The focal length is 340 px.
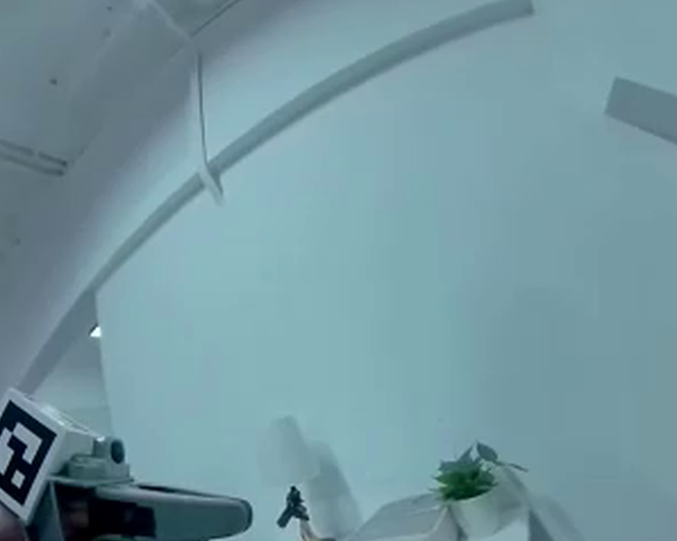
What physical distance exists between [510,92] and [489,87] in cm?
6.3

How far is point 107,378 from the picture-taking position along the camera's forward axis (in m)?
1.642

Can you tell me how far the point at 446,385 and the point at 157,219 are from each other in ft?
4.780

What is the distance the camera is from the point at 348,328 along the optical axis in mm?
961

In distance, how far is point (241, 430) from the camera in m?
1.072

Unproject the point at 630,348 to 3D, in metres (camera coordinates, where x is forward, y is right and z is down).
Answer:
(0.585, 0.645, 0.130)

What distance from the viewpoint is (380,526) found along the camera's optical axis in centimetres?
57.2

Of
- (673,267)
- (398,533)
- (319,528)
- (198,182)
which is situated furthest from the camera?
(198,182)

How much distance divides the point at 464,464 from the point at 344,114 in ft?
3.717

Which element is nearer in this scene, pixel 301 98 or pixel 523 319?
pixel 523 319

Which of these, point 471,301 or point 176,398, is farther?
point 176,398

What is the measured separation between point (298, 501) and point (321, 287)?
0.611 metres

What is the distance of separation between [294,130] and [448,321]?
90.3 centimetres

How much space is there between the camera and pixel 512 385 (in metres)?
0.695

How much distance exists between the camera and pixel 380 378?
0.869 metres

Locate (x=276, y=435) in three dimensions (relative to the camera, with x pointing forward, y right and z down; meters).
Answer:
(0.795, -0.170, 0.400)

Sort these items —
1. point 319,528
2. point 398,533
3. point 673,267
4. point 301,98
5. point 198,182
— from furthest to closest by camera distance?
1. point 198,182
2. point 301,98
3. point 319,528
4. point 673,267
5. point 398,533

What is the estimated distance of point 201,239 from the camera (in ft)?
4.652

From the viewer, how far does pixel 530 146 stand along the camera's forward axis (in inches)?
33.47

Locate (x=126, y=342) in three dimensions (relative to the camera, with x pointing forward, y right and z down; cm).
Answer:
(159.1, -105.1, 28.6)

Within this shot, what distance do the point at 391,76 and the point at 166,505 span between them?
1.292m

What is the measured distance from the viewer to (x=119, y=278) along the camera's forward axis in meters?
1.752

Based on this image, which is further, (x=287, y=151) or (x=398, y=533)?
(x=287, y=151)
